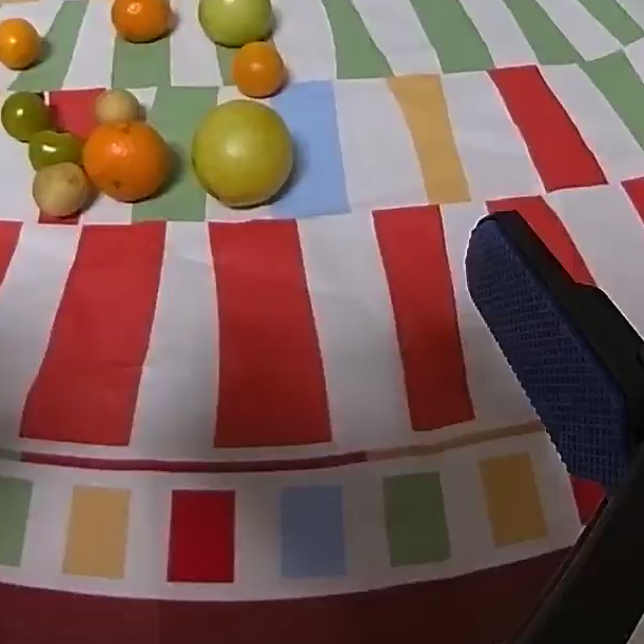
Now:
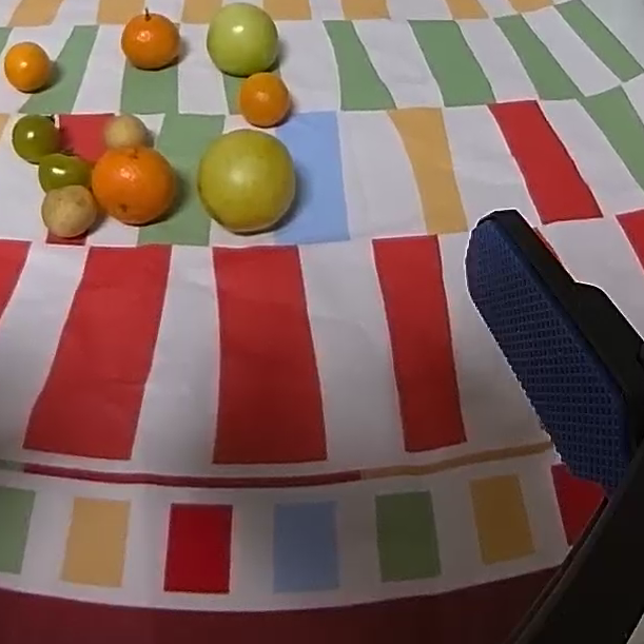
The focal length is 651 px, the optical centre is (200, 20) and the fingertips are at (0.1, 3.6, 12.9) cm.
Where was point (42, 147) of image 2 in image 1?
[32, 124]
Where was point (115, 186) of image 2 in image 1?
[107, 162]
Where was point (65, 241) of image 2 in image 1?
[58, 221]
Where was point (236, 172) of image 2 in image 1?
[231, 145]
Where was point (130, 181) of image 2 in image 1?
[122, 157]
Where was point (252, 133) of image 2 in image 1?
[247, 104]
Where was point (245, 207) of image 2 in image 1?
[241, 180]
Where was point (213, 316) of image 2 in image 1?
[211, 294]
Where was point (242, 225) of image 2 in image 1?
[239, 198]
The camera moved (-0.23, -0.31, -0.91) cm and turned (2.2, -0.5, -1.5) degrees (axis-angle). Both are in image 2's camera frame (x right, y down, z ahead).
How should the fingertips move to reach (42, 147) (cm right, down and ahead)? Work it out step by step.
Match in image 1: (32, 124)
Lens distortion: small
With the camera's turn undone = (32, 124) rotated by (-2.2, 0.5, 1.5) degrees = (34, 145)
Disparity in x = 34 - 42 = -8 px, too small to triangulate
Estimated depth ~ 36.3 cm
Right of the camera ~ -9.1 cm
Down from the camera ~ 7.3 cm
Offset = (right, down, depth) - fingertips = (-9.1, 7.3, 36.3) - (0.1, 3.6, 12.9) = (-9.2, 3.7, 23.4) cm
Between the fingers? no
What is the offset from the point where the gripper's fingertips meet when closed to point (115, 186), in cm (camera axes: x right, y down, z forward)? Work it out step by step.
Match in image 1: (107, 162)
Lens distortion: small
With the camera's turn undone = (107, 162) rotated by (-2.2, 0.5, 1.5) degrees = (108, 186)
Disparity in x = 108 - 115 = -7 px, too small to triangulate
Estimated depth ~ 31.2 cm
Right of the camera ~ -4.2 cm
Down from the camera ~ 8.1 cm
Offset = (right, down, depth) - fingertips = (-4.2, 8.1, 31.2) - (0.1, 3.6, 12.9) = (-4.3, 4.5, 18.3) cm
Between the fingers? no
